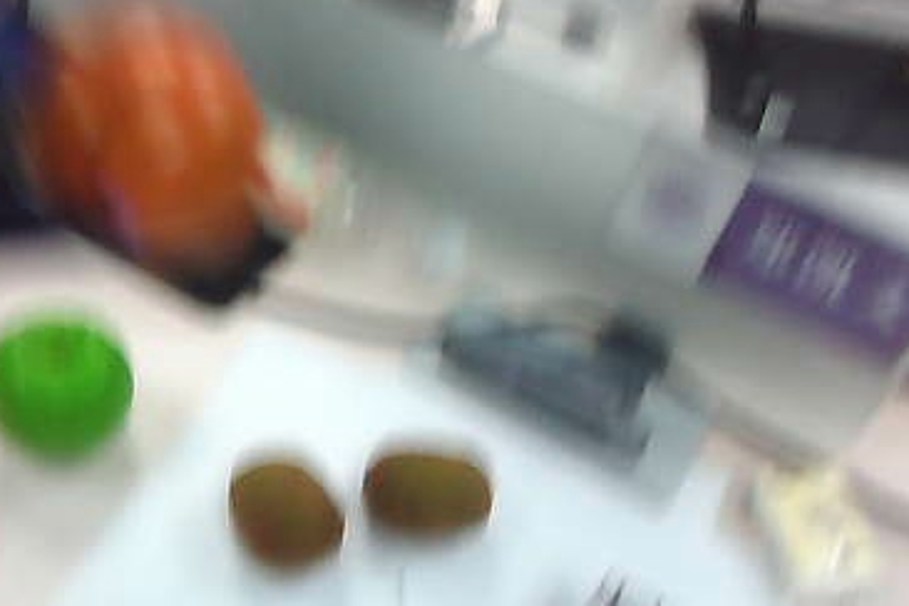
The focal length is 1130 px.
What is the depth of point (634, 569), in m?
0.636
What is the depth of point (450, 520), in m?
0.599
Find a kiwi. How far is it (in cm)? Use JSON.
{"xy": [286, 517], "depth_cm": 57.3}
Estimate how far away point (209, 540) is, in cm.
61.3
